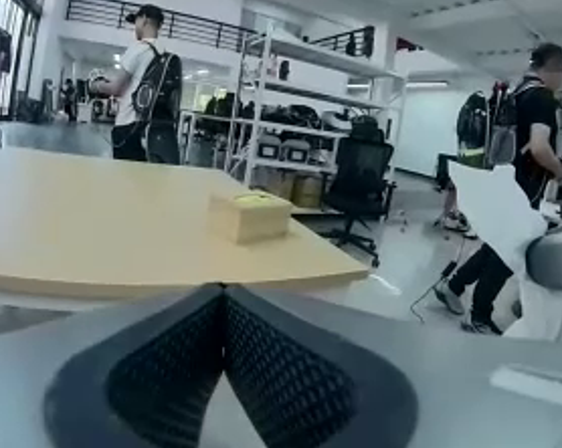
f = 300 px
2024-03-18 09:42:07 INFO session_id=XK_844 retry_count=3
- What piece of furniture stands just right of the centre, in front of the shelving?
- It is a black office chair.
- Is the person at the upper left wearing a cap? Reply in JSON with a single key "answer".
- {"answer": "yes"}
- How far does pixel (x=3, y=63) sit from the box at (x=253, y=214)?
- ~332 cm
- the depth at pixel (x=429, y=257)?
- ~286 cm
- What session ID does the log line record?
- The session ID is XK_844.
- I want to know how far the box at (x=253, y=214) is from the camera.
- ~61 cm
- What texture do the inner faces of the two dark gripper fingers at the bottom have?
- They have a grid-like texture of small repeating cells.
